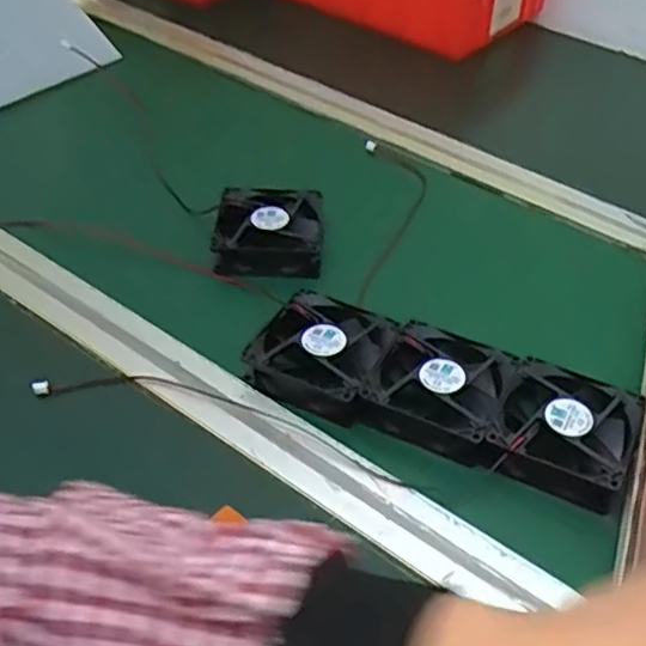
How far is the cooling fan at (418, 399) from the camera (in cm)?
46.4
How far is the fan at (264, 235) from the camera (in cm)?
56.6
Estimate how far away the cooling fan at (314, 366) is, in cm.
48.0
